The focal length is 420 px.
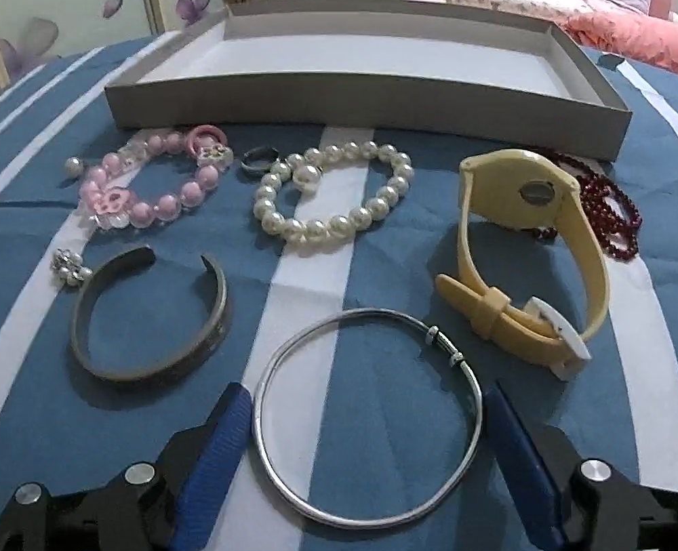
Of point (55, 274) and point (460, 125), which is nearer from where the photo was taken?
point (55, 274)

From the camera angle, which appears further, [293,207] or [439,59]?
[439,59]

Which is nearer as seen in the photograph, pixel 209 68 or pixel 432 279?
pixel 432 279

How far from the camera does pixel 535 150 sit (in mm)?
207

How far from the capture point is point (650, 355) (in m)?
0.123

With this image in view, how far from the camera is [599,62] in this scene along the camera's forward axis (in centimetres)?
32.7

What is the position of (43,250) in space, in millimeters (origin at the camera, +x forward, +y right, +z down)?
(181, -157, -14)

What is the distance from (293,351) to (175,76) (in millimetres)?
286

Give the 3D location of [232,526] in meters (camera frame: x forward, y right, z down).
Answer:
(0.101, -0.032, 0.071)

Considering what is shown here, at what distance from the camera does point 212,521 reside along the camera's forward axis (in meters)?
0.081

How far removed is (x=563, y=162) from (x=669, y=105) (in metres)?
0.215

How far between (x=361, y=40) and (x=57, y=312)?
0.323 meters

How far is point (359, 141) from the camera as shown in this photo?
0.218m

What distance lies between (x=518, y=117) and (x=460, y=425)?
0.536ft

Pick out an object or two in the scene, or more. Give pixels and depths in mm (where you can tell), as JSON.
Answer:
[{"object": "empty grey tray", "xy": [370, 104], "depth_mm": 212}, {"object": "yellow watch", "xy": [533, 256], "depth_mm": 159}, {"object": "pink bead bracelet", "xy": [146, 209]}, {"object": "thin silver bangle", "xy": [370, 514]}, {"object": "dark cuff", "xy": [153, 368], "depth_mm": 127}, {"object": "ring", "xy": [260, 158]}]

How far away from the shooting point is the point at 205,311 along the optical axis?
0.495 ft

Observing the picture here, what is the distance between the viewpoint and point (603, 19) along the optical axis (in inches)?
35.47

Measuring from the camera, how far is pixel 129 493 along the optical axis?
6.6 centimetres
